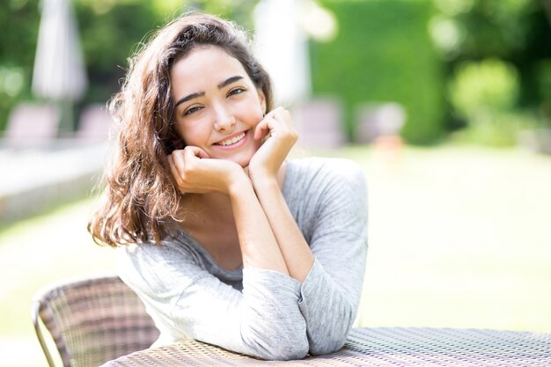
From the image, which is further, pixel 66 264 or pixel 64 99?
pixel 64 99

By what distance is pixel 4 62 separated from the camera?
57.5 ft

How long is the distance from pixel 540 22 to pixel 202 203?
19.0m

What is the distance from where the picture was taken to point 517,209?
8.95m

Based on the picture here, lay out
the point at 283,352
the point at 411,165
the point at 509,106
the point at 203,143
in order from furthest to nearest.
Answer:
the point at 509,106 > the point at 411,165 > the point at 203,143 > the point at 283,352

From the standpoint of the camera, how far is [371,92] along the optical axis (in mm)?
17969

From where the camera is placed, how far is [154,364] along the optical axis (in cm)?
180

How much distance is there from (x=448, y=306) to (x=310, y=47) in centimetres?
1333

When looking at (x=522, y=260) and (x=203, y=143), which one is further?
(x=522, y=260)

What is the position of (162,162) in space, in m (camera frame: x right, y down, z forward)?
(-0.35, -0.06, 2.35)

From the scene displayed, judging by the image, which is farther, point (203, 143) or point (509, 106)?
point (509, 106)

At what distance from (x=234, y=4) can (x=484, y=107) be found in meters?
7.18

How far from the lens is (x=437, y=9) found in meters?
18.2

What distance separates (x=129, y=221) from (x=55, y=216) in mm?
6814

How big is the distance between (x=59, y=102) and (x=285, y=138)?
14470 mm

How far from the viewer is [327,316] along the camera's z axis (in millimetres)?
1987

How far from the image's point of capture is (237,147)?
237 centimetres

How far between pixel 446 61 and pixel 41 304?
58.3 feet

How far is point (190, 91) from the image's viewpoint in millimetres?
2287

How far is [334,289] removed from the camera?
2.04 m

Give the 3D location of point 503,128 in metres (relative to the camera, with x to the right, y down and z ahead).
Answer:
(5.05, -1.21, 17.02)

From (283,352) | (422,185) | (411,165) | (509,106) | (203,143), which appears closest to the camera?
(283,352)

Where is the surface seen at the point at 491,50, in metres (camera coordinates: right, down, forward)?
(5.44, -3.35, 19.41)
